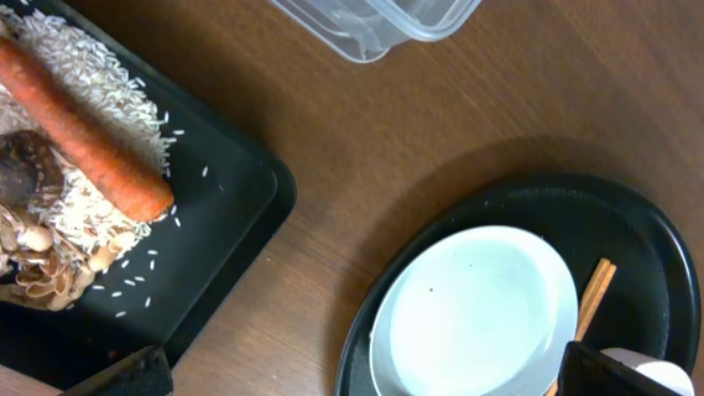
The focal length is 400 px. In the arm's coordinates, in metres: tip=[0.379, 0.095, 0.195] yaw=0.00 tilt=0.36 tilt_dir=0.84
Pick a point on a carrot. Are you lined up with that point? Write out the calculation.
Carrot: at (129, 183)
Spot straight below the gripper: (296, 218)
Gap right in the image ≈ -0.097 m
Gap up in the image ≈ 0.030 m
Image right, in the arm's axes = (cos(yaw), sin(yaw)) = (cos(0.00), sin(0.00)) = (1.000, 0.000)
Image up, in the arm's axes = (-sin(yaw), cos(yaw)) = (0.000, 1.000)
Move = gap right × image right + gap up × image up = -0.097 × (1.000, 0.000) + 0.030 × (0.000, 1.000) = (-0.097, 0.030) m
Goal = tip + move = (0.379, 0.095) + (-0.097, 0.030) = (0.282, 0.125) m
Length of the move = √((-0.097)² + 0.030²) = 0.102 m
Lined up (within 0.02 m)? 0.102 ≥ 0.02, so no
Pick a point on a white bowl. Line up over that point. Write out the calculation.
White bowl: at (475, 323)
Spot straight below the gripper: (296, 218)
Gap right in the image ≈ 0.148 m
Gap up in the image ≈ -0.096 m
Image right, in the arm's axes = (cos(yaw), sin(yaw)) = (cos(0.00), sin(0.00)) = (1.000, 0.000)
Image up, in the arm's axes = (-sin(yaw), cos(yaw)) = (0.000, 1.000)
Move = gap right × image right + gap up × image up = 0.148 × (1.000, 0.000) + (-0.096) × (0.000, 1.000) = (0.148, -0.096) m
Goal = tip + move = (0.379, 0.095) + (0.148, -0.096) = (0.527, -0.001) m
Length of the move = √(0.148² + (-0.096)²) = 0.176 m
Lined up before the move (within 0.02 m)? 0.176 ≥ 0.02, so no
